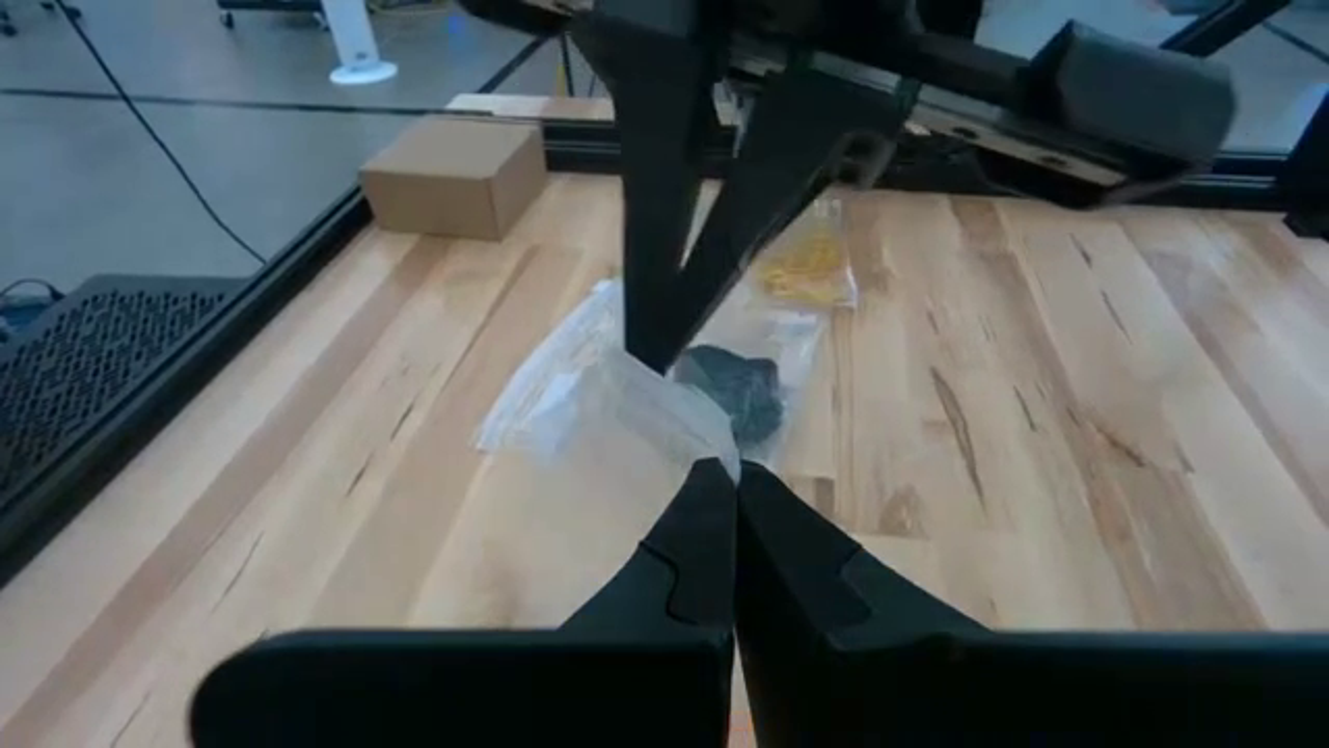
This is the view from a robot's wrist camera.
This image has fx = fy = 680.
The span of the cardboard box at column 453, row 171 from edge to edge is 13.8 cm.
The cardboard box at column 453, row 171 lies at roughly 48.5 cm from the camera.
